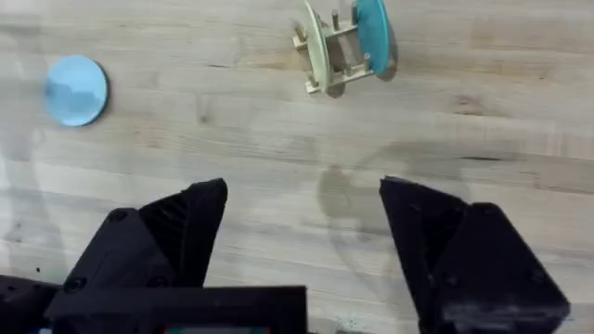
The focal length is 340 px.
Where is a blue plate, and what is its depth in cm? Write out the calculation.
Location: (76, 90)
Opposite edges: (76, 56), (76, 125)
Span in the image = 125 - 56 = 69 px
Actual span ≈ 11.4 cm
Depth = focal length · actual span / span in the image = 340 · 11.4 / 69 = 56.2 cm
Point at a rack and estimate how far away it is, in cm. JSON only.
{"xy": [336, 51], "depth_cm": 49.2}
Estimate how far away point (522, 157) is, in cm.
45.2
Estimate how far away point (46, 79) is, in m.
0.565
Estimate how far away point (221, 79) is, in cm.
52.0
